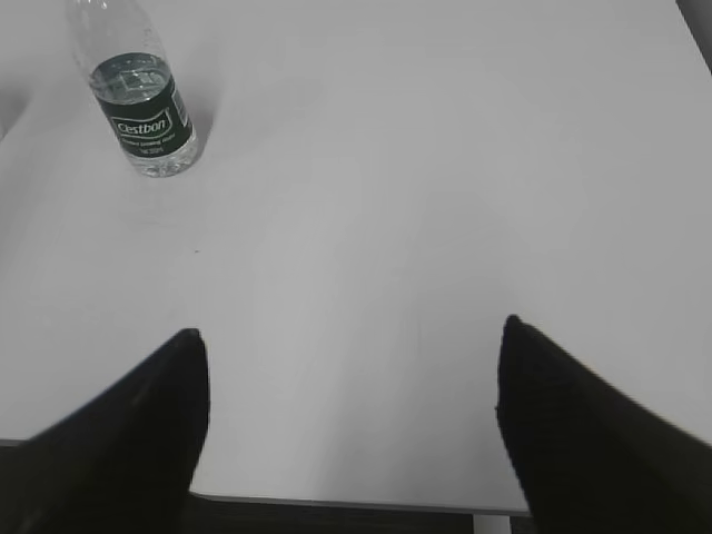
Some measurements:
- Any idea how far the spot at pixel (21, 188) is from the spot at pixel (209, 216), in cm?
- About 16.3cm, straight-line.
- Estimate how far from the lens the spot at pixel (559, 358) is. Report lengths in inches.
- It's 3.9in away.
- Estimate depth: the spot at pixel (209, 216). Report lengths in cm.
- Estimated at 42.5cm.
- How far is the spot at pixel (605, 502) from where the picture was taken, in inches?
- I'd say 2.9in.
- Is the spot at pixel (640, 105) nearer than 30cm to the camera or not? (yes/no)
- No
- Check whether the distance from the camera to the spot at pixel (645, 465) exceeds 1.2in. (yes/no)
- Yes
